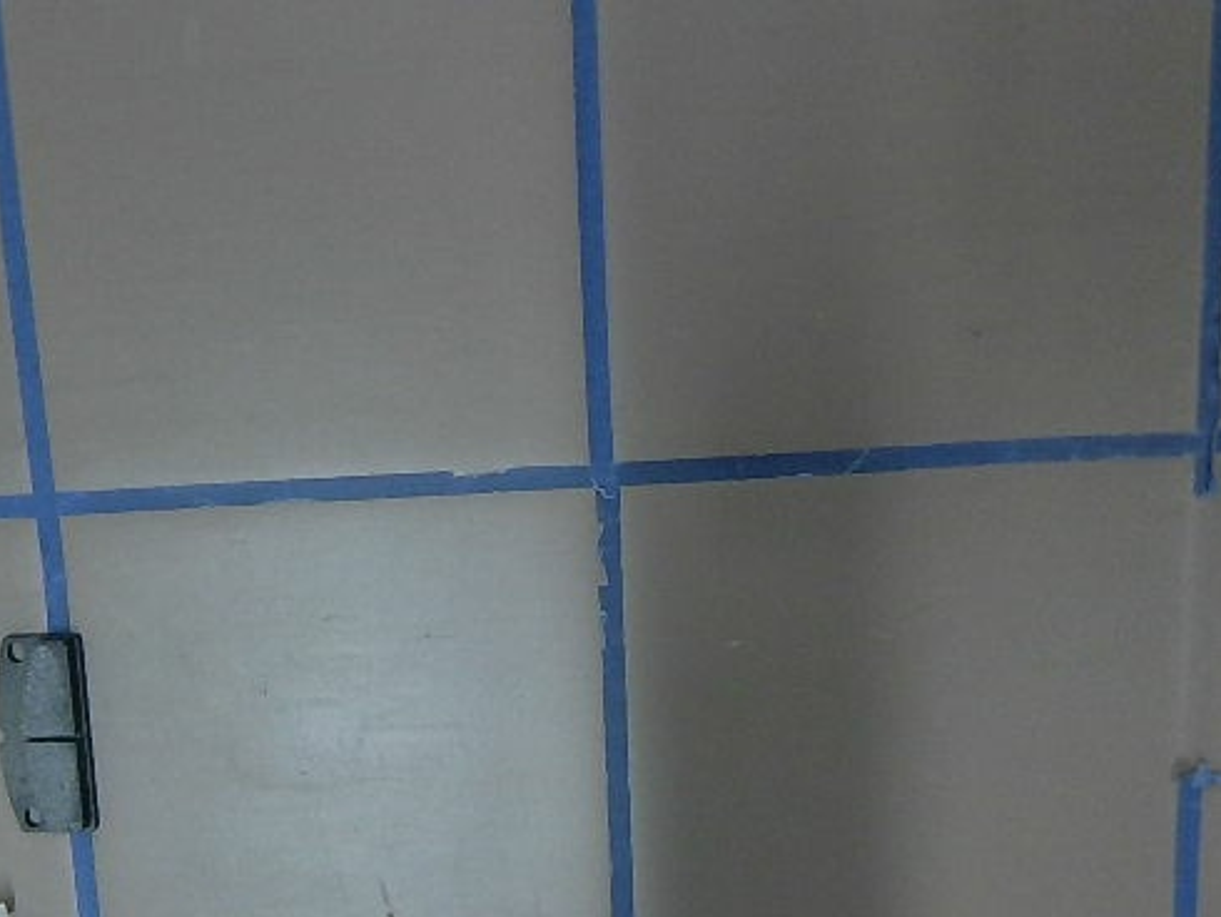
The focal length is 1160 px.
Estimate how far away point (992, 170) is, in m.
0.45
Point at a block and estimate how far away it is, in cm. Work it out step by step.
Position in the image: (48, 728)
Edges: (34, 634), (54, 832)
Size in pixels = sqrt((54 - 34)**2 + (832 - 634)**2) = 199 px
Actual size ~ 8.9 cm
Depth = focal length * actual size / size in pixels = 1160 * 8.9 / 199 = 51.9 cm
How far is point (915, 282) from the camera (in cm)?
46.2
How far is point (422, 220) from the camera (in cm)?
46.9
